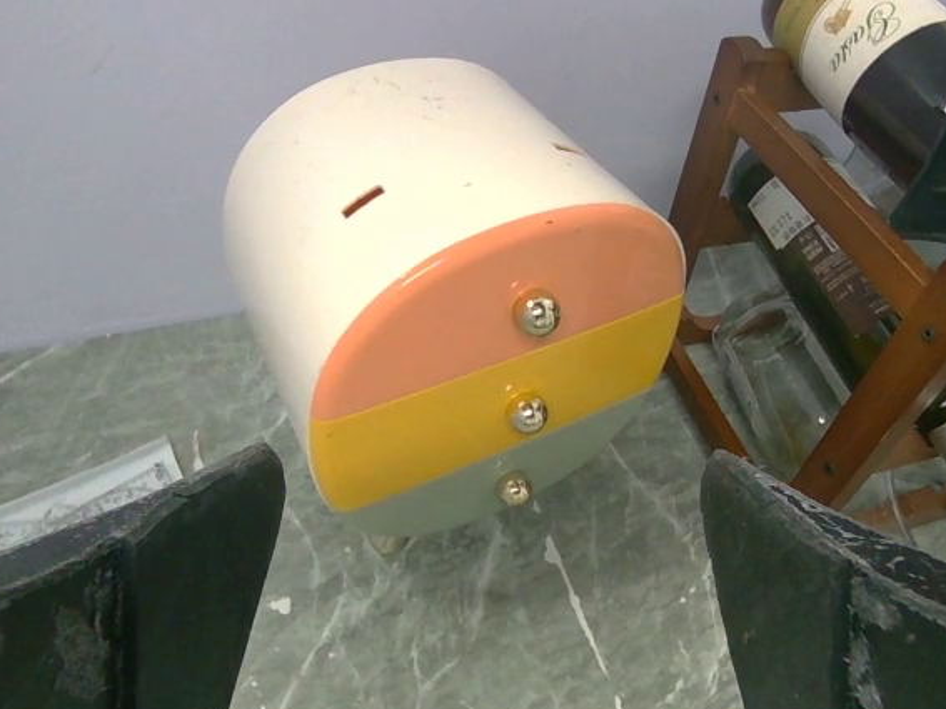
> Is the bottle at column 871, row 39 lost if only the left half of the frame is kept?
yes
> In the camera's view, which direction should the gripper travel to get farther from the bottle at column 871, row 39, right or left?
left
